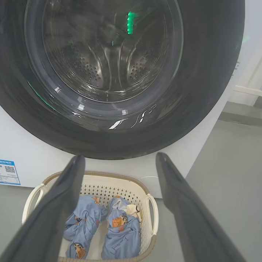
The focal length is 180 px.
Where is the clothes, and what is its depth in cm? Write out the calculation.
Location: (118, 233)
Opposite edges: (107, 227), (139, 232)
Size in the image = √((139 − 107)² + (232 − 227)²) = 32 px
Real size ≈ 8.2 cm
Distance = focal length × real size / size in the image = 180 × 8.2 / 32 = 46.1 cm
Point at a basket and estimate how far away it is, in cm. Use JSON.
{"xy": [147, 197], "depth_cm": 47.0}
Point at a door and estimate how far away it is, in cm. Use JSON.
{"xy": [205, 79], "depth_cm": 34.3}
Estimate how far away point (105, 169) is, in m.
0.52
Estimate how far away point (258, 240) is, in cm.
55.9
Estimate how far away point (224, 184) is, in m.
0.74
